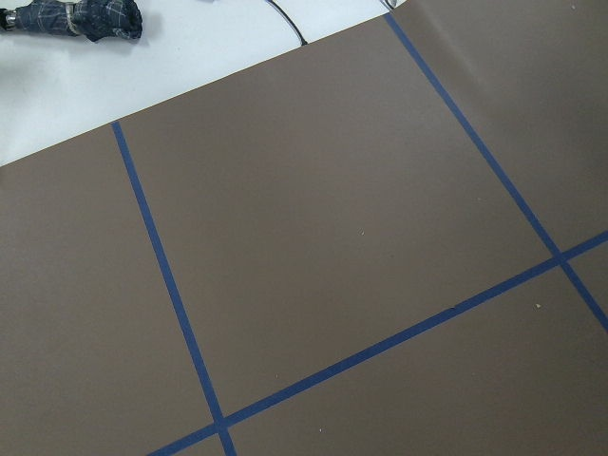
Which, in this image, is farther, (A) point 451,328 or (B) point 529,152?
(B) point 529,152

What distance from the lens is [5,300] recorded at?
504mm

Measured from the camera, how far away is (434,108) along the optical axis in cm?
56.5

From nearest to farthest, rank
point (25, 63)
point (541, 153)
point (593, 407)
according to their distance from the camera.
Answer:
point (593, 407) < point (541, 153) < point (25, 63)

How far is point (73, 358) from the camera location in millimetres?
477

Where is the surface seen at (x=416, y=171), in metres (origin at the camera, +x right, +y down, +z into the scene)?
(0.136, -0.071, 0.535)

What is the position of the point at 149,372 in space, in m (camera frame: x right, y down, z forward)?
(-0.164, 0.152, 0.468)

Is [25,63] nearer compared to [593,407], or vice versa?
[593,407]

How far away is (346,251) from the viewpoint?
1.655 feet

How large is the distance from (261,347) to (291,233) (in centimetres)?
13.3

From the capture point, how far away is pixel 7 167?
1.860ft

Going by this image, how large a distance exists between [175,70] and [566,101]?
1.932ft

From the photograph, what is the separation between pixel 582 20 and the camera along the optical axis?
602 mm

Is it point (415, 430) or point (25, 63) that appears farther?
point (25, 63)

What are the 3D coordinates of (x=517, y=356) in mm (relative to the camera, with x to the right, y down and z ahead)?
(220, 131, 455)

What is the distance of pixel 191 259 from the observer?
511mm

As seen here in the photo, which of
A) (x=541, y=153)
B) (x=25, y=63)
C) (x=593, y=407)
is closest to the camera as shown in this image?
(x=593, y=407)

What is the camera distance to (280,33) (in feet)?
2.48

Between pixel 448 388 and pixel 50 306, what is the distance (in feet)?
1.46

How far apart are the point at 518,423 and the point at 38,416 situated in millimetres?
488

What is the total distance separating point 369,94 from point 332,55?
81 mm

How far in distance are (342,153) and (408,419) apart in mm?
310

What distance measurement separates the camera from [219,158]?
0.56 metres
